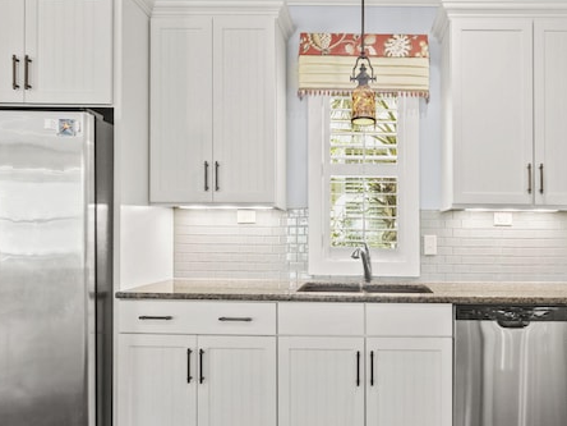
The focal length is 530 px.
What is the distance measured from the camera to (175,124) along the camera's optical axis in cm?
309

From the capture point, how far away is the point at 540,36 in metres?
2.98

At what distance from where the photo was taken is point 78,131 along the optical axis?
2498 millimetres

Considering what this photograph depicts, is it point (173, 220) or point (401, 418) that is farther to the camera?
point (173, 220)

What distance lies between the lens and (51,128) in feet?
8.17

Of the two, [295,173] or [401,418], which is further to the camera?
[295,173]

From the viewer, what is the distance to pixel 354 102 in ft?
8.76

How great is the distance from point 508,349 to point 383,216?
1110 mm

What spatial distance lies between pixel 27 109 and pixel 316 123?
5.45ft

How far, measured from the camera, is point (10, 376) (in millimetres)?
2498

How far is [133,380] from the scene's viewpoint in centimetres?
274

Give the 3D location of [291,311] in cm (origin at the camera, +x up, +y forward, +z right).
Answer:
(-50, 271, 4)

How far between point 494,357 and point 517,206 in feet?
2.92

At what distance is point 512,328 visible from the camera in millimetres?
2603

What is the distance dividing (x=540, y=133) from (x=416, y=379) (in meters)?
1.52

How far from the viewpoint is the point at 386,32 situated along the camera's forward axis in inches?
134

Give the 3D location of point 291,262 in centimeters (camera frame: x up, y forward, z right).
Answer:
(-32, 342, 5)

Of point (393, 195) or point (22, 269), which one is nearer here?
point (22, 269)

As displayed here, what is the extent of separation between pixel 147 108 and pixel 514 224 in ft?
7.69

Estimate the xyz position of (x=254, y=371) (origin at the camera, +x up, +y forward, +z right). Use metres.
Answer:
(-0.81, 2.70, -0.15)

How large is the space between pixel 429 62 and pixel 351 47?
19.9 inches
